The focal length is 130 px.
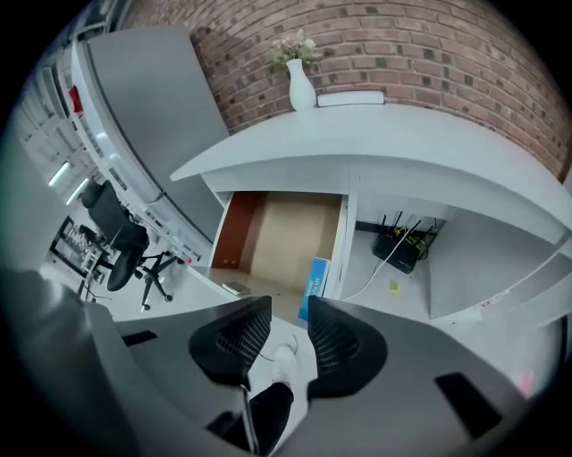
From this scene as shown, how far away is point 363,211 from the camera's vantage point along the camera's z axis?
770 millimetres

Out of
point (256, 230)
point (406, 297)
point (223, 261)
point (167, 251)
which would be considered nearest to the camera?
point (223, 261)

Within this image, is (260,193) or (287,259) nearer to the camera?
(287,259)

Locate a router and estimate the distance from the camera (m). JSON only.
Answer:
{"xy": [407, 245], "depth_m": 0.702}

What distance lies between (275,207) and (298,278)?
8.72 inches

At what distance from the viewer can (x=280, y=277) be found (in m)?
0.357

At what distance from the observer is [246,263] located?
0.407m

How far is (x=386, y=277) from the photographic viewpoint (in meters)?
0.686

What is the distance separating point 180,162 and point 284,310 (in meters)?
0.744

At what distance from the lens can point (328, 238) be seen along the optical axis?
1.068 feet

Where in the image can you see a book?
(350, 98)

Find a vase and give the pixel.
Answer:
(299, 80)

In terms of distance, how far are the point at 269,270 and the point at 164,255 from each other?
1.720 metres

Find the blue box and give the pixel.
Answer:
[315,286]

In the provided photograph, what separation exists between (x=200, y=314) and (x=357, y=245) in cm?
94.8

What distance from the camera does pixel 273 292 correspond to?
0.942 feet

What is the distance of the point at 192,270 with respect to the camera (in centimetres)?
28.1

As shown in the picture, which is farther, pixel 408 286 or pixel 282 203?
pixel 408 286

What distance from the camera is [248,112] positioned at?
0.636 m

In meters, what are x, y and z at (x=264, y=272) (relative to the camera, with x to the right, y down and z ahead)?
(-0.070, 0.123, 0.379)

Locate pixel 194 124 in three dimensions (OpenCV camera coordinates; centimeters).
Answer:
(-48.0, -54.1, 50.4)
